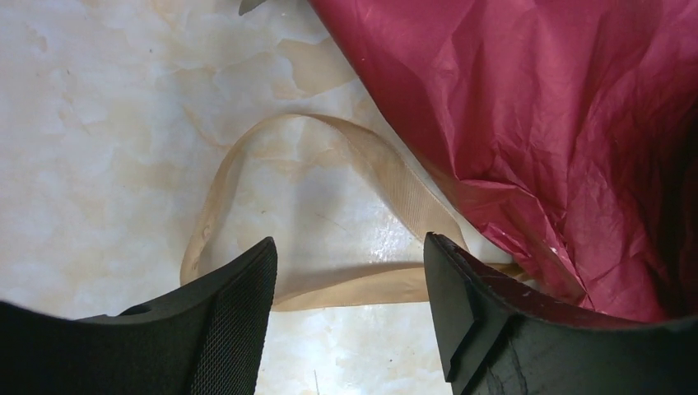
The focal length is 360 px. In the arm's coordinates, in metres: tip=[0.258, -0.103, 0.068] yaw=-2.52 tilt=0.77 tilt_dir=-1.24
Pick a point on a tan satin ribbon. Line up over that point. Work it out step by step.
Tan satin ribbon: pixel (396, 285)
Where the gripper would land: (329, 218)
Gap right in the picture ≈ 0.041 m
Gap up in the picture ≈ -0.044 m
Picture right, in the arm's axes = (cos(yaw), sin(yaw)) = (cos(-2.52), sin(-2.52)) = (-0.813, -0.582)
Picture up, in the arm's axes = (-sin(yaw), cos(yaw)) = (0.582, -0.813)
Move = gap right · picture right + gap up · picture up = 0.041 · (-0.813, -0.582) + (-0.044) · (0.582, -0.813) = (-0.059, 0.012) m
Goal = tip + move = (0.258, -0.103) + (-0.059, 0.012) = (0.199, -0.091) m
Length of the move = √((-0.059)² + 0.012²) = 0.060 m
Already lined up (within 0.02 m)? 0.060 ≥ 0.02, so no
